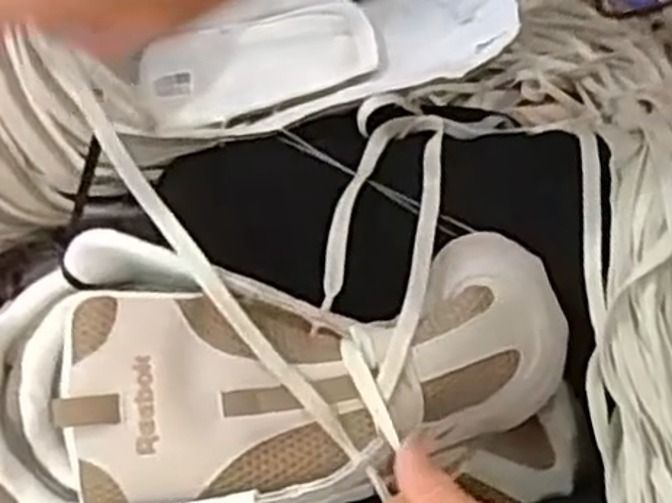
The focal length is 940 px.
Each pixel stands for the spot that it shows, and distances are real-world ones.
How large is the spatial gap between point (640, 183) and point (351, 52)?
8.07 inches

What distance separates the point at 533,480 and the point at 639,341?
9.8 centimetres

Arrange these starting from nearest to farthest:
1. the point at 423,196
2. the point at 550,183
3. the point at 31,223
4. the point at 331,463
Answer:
the point at 331,463
the point at 423,196
the point at 550,183
the point at 31,223

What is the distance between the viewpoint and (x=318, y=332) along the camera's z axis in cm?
41.0

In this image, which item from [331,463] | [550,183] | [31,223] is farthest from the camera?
[31,223]

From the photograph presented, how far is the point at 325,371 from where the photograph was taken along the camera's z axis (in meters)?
0.397

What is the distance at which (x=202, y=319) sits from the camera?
39.9 cm

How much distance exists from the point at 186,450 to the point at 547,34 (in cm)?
48.8

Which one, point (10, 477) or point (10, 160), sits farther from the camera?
point (10, 160)

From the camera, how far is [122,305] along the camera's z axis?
1.277 feet

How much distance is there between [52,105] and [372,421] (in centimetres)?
23.1

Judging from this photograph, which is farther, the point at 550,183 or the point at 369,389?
the point at 550,183

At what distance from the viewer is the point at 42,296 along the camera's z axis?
1.408 ft

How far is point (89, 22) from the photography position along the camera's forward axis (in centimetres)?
34.9

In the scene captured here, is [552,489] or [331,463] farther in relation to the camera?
[552,489]

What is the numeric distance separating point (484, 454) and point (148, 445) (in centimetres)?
17.1

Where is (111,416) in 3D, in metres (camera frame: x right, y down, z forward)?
(-0.086, 0.064, 0.370)

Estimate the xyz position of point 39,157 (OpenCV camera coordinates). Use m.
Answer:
(-0.153, -0.049, 0.511)

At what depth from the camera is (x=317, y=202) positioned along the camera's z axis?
1.612 feet

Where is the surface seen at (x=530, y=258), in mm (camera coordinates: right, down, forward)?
(89, 3, 427)

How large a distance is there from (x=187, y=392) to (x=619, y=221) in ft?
0.686

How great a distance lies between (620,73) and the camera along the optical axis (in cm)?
70.7

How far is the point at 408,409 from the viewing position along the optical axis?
0.396 metres
